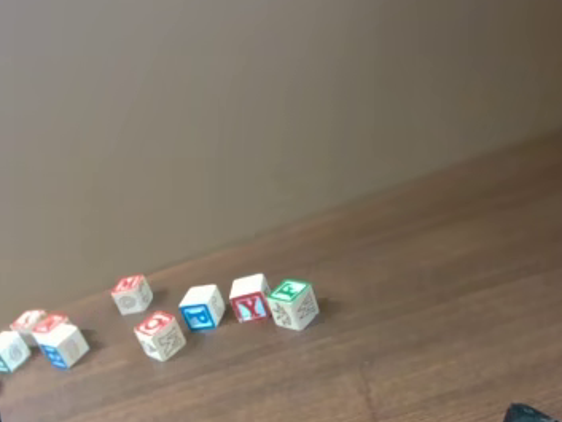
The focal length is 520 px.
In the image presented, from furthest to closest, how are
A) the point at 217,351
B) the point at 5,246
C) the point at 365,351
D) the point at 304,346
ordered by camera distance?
1. the point at 5,246
2. the point at 217,351
3. the point at 304,346
4. the point at 365,351

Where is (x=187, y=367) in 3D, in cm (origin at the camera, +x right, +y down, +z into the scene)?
(-8.1, 13.4, 43.2)

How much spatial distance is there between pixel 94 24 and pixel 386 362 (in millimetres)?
429

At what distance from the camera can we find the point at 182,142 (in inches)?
22.89

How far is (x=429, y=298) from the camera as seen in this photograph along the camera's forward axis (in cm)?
42.1

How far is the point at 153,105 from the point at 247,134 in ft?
0.355

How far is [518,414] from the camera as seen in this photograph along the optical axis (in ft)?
0.295

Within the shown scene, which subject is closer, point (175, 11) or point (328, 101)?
point (175, 11)

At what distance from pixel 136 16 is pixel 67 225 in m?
0.247

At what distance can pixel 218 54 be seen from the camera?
55.6 centimetres

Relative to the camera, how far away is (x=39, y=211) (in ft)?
1.913

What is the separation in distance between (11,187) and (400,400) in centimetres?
47.4

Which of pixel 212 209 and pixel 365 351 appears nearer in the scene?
pixel 365 351

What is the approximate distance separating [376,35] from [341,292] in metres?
0.288

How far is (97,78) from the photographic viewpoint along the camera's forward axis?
54.5cm

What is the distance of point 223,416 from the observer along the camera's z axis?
0.365 meters

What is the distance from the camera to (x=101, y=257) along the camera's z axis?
2.017 ft

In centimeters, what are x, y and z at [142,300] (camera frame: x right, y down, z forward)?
(-15.0, 9.6, 54.5)

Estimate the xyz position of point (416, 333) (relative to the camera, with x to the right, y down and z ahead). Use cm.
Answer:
(10.0, 9.2, 38.6)

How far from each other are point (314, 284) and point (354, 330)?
89 mm

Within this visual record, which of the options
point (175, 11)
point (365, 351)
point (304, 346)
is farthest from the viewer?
point (175, 11)

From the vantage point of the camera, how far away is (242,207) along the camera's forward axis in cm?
62.1

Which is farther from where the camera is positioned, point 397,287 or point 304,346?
point 397,287
